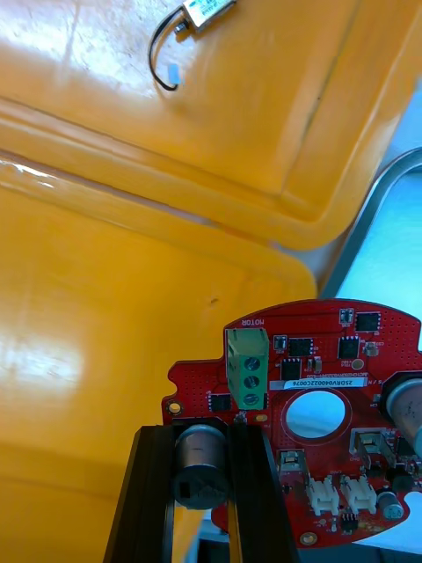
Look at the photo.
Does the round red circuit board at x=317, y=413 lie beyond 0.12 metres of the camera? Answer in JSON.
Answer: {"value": true}
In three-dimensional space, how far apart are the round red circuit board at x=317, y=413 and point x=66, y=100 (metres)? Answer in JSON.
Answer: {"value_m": 0.299}
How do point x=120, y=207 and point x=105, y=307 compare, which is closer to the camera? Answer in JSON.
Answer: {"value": "point x=120, y=207"}
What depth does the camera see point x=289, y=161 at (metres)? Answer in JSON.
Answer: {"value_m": 0.232}
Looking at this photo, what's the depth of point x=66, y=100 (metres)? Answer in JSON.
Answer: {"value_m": 0.209}
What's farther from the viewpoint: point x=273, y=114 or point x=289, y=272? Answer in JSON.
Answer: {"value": "point x=273, y=114"}
